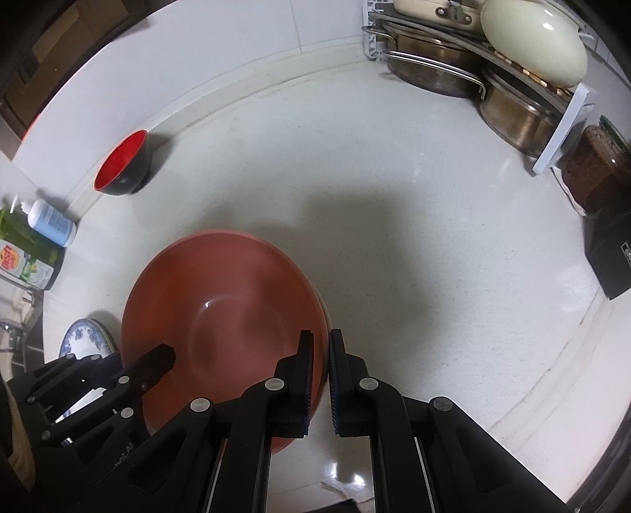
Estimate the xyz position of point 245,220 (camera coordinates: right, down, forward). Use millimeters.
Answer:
(-76, -51, 241)

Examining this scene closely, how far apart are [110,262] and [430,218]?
0.415m

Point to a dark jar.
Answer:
[600,170]

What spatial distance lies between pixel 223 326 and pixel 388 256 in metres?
0.146

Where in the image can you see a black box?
(611, 253)

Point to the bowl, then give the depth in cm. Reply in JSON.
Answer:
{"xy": [225, 304], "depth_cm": 15.9}

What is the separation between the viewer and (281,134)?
287 mm

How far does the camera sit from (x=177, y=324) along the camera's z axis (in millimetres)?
149

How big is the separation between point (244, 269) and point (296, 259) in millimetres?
74

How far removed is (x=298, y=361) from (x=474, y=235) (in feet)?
0.681

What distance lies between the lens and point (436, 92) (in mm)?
298

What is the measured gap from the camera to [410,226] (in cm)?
21.5

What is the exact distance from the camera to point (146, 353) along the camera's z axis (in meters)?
0.115

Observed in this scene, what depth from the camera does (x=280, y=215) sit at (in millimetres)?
237

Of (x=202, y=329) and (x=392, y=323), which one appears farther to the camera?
(x=392, y=323)

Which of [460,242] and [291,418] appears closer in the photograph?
[291,418]

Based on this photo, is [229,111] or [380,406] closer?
[380,406]

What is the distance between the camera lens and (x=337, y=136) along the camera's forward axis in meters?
0.272

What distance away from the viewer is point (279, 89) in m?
0.340

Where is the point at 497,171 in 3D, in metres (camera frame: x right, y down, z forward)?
(0.225, -0.123, 0.227)
